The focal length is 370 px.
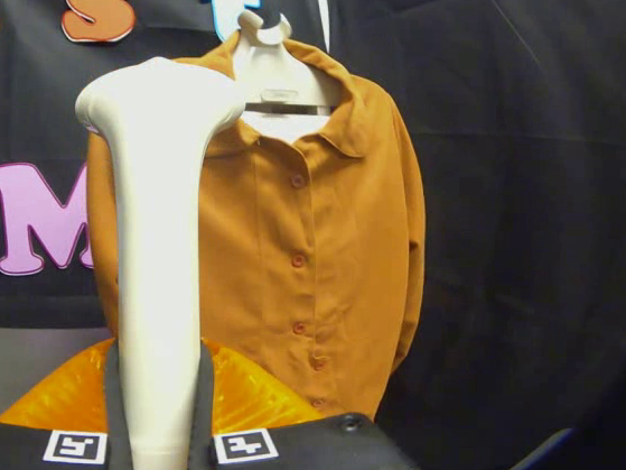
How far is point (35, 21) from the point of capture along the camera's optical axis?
21.98 inches

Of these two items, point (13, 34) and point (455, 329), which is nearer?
point (13, 34)

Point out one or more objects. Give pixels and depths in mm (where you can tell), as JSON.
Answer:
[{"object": "garment steamer", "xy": [155, 259], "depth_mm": 118}, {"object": "orange shirt", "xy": [313, 246], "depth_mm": 435}, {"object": "hanger", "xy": [273, 80]}]

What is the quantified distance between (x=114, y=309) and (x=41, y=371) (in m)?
0.18

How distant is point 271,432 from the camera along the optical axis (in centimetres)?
7.8

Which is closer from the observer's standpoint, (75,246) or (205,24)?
(75,246)

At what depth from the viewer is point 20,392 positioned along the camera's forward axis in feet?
0.96

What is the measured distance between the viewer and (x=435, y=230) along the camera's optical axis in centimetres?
95.8

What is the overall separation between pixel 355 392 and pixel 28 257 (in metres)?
0.77

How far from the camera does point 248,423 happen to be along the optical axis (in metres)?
0.09

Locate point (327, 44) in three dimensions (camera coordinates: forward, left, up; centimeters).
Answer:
(116.4, -11.0, 75.5)

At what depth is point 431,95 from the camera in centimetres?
90.5

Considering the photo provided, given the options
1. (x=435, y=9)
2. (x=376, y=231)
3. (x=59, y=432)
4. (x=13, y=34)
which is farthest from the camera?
(x=435, y=9)

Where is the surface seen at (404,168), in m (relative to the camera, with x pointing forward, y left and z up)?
(0.516, -0.138, 0.100)

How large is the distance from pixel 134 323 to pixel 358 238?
382mm

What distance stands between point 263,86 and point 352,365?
43.9 cm

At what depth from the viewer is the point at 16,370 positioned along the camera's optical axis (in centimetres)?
32.9

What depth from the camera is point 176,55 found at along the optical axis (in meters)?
0.81
